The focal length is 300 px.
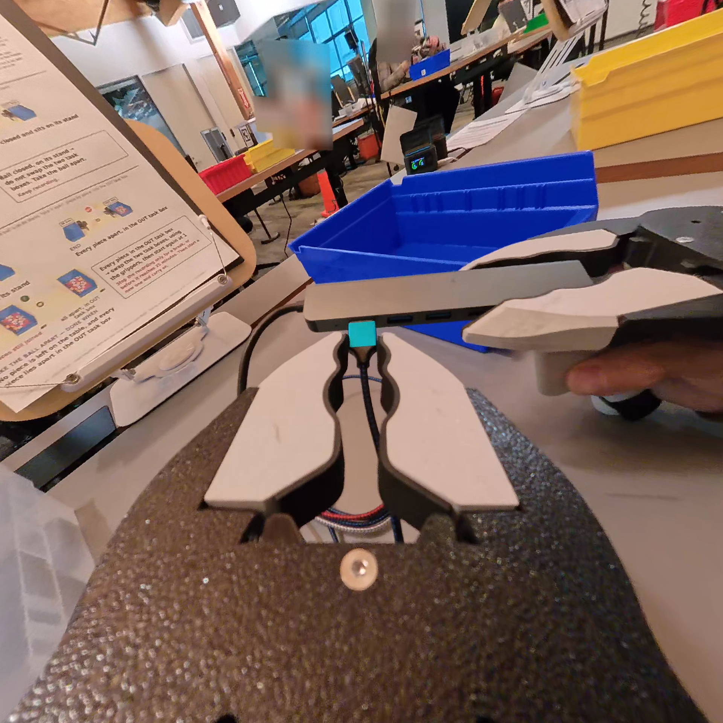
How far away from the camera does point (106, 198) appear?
35.6 cm

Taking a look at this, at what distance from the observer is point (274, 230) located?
150.71 inches

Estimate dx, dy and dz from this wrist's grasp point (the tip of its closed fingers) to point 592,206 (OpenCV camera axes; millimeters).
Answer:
(241, -151, 173)

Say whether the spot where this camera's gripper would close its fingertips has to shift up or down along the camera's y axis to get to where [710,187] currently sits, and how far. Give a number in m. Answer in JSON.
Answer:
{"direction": "up", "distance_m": 0.194}

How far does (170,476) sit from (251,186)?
6.123 feet

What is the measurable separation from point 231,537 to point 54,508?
0.380 meters

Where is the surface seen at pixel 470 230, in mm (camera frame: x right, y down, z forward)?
(154, -186, 431)

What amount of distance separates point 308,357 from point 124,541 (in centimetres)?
6.7

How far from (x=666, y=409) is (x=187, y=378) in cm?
51.7

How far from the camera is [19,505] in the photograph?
0.248m

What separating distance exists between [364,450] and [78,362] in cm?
31.6

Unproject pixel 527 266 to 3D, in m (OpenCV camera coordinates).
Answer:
(0.083, -0.048, 0.151)

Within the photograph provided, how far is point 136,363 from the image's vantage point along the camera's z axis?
0.658 metres

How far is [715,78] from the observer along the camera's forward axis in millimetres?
413

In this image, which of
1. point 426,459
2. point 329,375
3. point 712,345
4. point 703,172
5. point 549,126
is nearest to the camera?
point 426,459

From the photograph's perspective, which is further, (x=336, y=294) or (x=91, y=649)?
(x=336, y=294)

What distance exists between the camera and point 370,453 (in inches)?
10.10

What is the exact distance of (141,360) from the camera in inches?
26.12

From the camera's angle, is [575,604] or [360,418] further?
[360,418]

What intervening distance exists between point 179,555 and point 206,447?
2.5 centimetres

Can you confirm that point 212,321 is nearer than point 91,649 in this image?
No

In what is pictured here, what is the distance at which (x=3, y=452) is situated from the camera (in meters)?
1.777

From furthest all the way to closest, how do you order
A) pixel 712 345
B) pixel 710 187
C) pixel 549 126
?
pixel 549 126 > pixel 710 187 > pixel 712 345

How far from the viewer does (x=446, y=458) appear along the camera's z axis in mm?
72

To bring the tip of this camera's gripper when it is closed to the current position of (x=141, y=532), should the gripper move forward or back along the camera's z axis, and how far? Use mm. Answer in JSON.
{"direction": "back", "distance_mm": 86}

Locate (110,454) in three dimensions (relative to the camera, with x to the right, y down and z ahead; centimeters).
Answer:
(-31.6, 11.7, 38.2)

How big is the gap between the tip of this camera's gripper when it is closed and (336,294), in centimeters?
2.7
